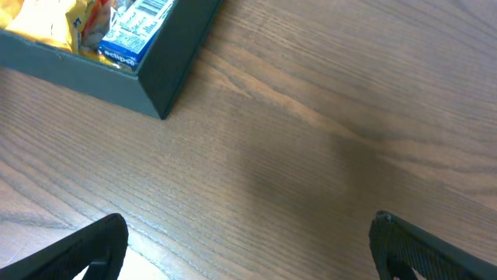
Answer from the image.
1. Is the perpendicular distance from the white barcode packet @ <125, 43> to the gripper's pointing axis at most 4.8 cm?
No
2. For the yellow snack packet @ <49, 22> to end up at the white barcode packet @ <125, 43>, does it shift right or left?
right
